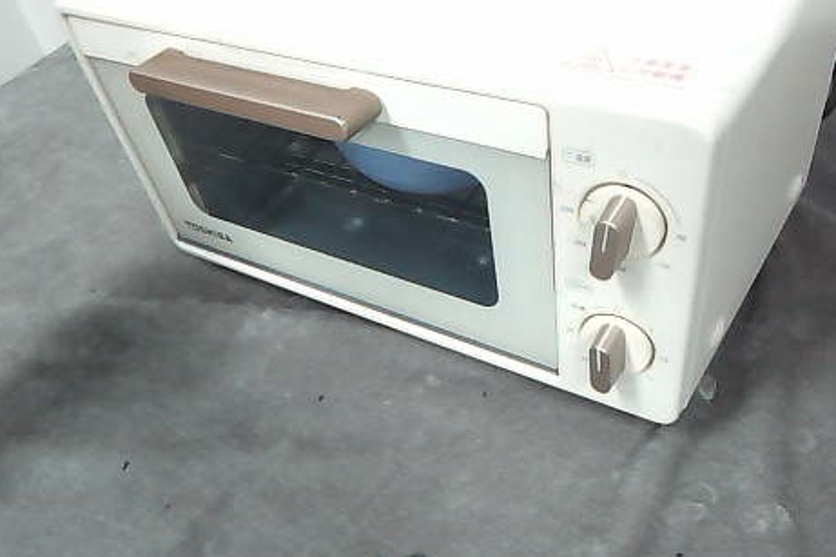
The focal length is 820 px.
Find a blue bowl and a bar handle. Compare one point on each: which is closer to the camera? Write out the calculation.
Blue bowl: at (401, 173), depth ≈ 39.9 cm
Bar handle: at (312, 109), depth ≈ 36.1 cm
Compare the depths: 36.1 < 39.9
Closer: bar handle
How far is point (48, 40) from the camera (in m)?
0.873
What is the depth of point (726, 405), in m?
0.446
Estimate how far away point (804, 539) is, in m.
0.392
